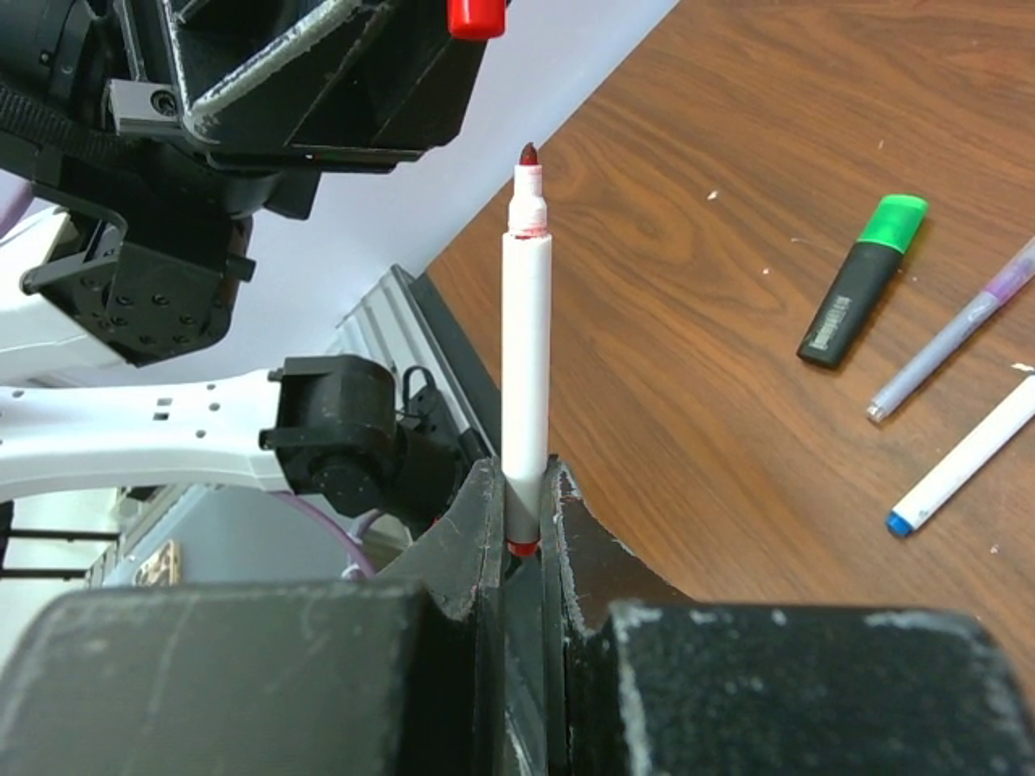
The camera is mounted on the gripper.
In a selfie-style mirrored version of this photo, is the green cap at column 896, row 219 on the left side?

yes

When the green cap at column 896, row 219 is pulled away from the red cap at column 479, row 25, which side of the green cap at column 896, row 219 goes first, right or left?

right

